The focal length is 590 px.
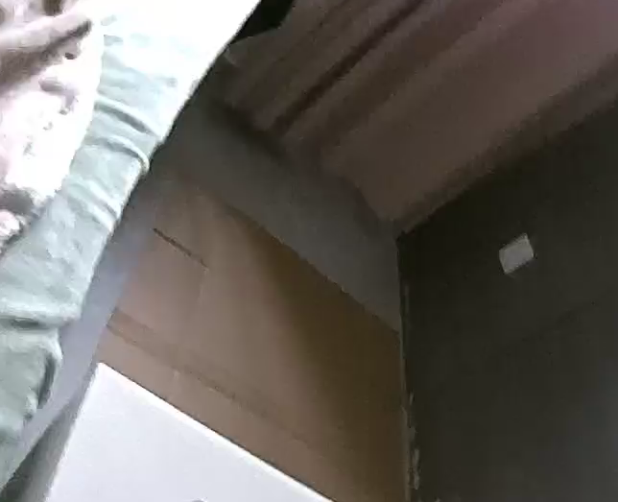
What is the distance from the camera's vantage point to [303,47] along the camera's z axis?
1397 mm

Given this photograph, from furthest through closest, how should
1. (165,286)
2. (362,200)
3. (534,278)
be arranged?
(362,200) → (534,278) → (165,286)

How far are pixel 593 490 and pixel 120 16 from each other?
0.909 meters

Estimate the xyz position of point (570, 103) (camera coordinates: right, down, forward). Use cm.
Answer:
(67.1, -42.8, 143.1)

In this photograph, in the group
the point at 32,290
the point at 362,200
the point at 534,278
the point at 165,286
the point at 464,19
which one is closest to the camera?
the point at 32,290

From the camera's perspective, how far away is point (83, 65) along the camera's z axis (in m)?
0.377

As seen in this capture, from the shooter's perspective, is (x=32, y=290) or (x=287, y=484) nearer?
(x=32, y=290)

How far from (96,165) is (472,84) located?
50.08 inches

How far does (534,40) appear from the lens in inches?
53.37

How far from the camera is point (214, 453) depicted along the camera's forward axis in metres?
0.270

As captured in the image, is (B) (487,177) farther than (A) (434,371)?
Yes

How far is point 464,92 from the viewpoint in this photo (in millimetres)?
1462

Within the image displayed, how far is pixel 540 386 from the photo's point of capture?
103.6 centimetres

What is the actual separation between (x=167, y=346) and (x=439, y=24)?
3.290 ft

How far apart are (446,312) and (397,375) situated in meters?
0.203

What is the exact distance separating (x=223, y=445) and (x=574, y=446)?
0.818m

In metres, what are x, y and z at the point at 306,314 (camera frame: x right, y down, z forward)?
(-0.005, 0.133, 1.236)

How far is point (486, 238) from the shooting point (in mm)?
1468

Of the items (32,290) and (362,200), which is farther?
(362,200)

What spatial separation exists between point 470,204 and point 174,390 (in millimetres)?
1062

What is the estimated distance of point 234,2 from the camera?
0.782m

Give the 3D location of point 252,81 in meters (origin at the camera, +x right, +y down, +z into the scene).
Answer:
(-0.136, -0.438, 1.461)

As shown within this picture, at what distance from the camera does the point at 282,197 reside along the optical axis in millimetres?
1474
